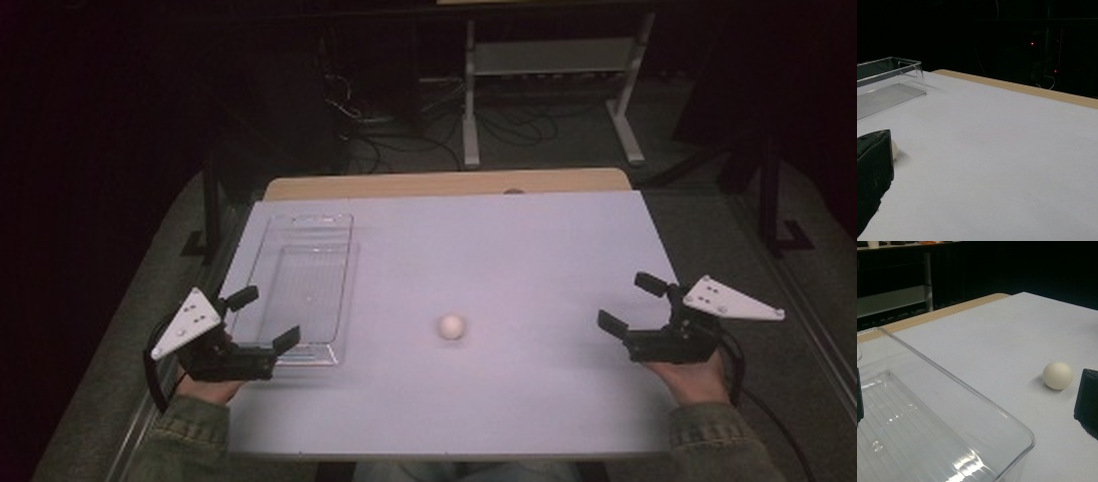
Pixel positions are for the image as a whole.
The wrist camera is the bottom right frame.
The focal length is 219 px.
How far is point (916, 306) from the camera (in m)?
2.377
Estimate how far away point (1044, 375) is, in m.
0.313
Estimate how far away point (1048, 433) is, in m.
0.256
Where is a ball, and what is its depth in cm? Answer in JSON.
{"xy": [1057, 375], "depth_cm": 29.8}
